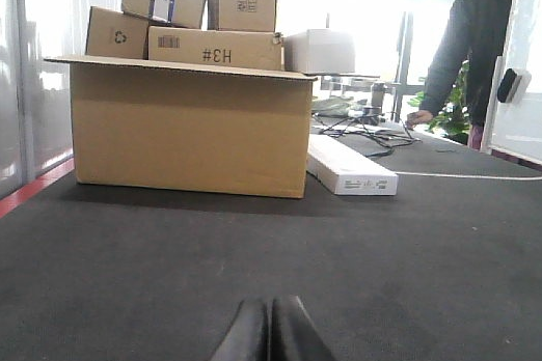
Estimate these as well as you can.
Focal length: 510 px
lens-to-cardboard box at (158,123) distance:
950mm
